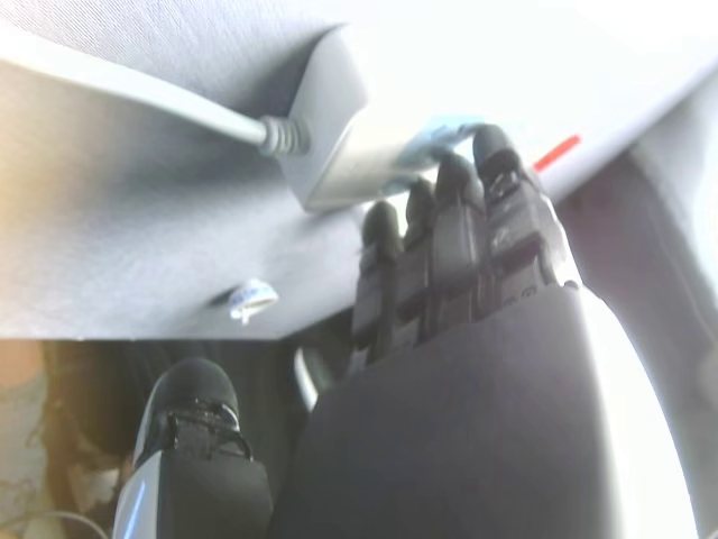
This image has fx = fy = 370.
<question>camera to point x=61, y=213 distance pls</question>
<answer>about 0.144 m</answer>
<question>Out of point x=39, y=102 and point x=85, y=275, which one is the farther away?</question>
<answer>point x=85, y=275</answer>
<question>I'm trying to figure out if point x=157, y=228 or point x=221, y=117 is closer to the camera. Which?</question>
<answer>point x=221, y=117</answer>
